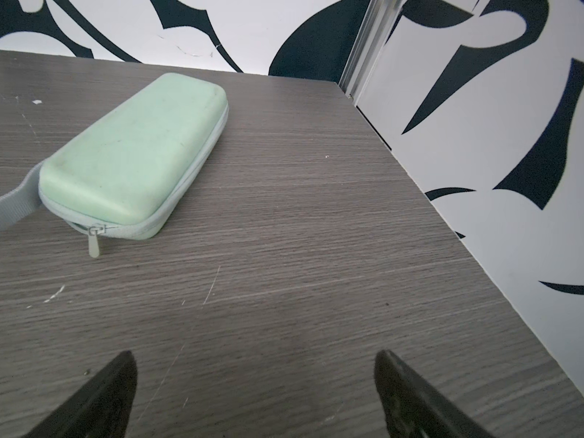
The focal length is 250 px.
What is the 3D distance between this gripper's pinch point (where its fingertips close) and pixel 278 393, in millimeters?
55

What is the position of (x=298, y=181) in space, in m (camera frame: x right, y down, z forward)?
(0.005, -0.034, 0.247)

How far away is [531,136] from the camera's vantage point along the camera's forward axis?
0.27 metres

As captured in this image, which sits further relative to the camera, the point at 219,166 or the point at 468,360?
the point at 219,166

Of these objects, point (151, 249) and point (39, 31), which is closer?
point (151, 249)

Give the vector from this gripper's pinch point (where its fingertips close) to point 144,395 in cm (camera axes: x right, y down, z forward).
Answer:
(-6.0, 3.2, 2.0)

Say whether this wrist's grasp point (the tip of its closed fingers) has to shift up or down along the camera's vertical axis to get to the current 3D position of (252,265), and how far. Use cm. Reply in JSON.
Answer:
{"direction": "up", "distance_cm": 1.9}

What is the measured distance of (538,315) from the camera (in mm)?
269

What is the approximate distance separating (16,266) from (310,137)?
285 millimetres

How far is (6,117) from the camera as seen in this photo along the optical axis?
7.61 inches

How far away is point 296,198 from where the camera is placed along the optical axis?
23.0 cm

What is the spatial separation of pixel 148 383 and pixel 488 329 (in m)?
0.24

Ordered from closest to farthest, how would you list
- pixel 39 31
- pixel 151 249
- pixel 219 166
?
pixel 151 249 → pixel 219 166 → pixel 39 31

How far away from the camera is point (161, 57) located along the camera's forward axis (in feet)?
1.12

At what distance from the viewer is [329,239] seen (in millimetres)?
211

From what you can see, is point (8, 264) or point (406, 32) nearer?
point (8, 264)

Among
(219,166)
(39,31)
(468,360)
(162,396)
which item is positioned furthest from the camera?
(39,31)

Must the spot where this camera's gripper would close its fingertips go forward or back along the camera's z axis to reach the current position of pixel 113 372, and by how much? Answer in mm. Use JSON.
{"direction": "back", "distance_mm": 22}

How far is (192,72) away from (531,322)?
1.592 ft

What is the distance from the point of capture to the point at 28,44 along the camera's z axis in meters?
0.28

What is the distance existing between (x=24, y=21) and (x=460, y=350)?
55.4 centimetres

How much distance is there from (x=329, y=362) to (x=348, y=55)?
0.46 metres

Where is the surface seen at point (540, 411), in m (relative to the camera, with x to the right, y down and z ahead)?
(0.155, 0.114, 0.177)

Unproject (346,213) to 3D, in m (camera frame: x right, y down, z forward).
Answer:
(0.049, -0.004, 0.238)

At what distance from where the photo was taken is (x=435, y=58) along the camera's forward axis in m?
0.34

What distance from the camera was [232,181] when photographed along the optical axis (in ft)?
0.72
